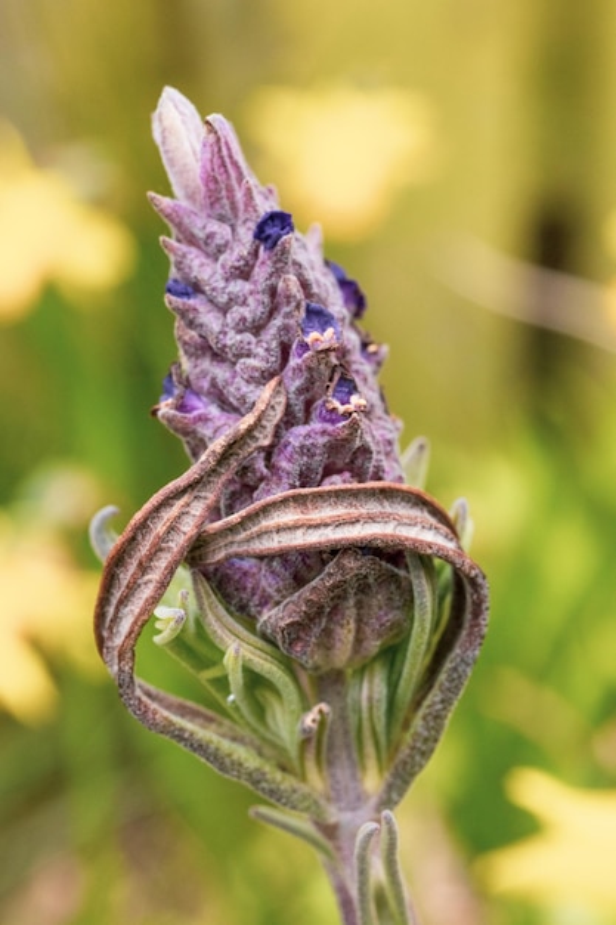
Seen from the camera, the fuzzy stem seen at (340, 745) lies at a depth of 0.093 metres.
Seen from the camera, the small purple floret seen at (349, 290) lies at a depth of 0.093 metres.
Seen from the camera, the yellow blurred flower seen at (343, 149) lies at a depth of 0.222 metres.
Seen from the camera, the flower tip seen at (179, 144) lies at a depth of 0.086 metres.
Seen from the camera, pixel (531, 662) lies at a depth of 0.193 metres.
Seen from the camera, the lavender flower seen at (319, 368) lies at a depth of 0.083 metres.
